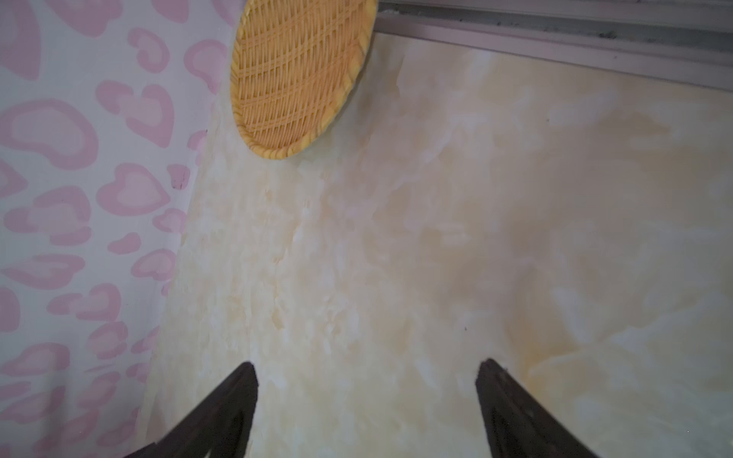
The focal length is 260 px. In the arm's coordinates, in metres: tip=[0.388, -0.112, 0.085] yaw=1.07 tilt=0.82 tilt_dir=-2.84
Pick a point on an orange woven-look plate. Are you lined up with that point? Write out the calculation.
Orange woven-look plate: at (301, 45)
Spot straight below the gripper: (438, 326)
Gap right in the image ≈ -0.111 m
Gap up in the image ≈ 0.209 m
Image right, in the arm's axes = (cos(yaw), sin(yaw)) = (cos(1.07), sin(1.07)) = (0.480, 0.877)
Image up, in the arm's axes = (-sin(yaw), cos(yaw)) = (-0.877, 0.480)
Move = gap right · image right + gap up · image up = -0.111 · (0.480, 0.877) + 0.209 · (-0.877, 0.480) = (-0.237, 0.003) m
Goal = tip + move = (0.388, -0.112) + (-0.237, 0.003) = (0.151, -0.109) m
Distance to move = √((-0.237)² + 0.003²) = 0.237 m
Lined up (within 0.02 m)? 0.237 ≥ 0.02, so no
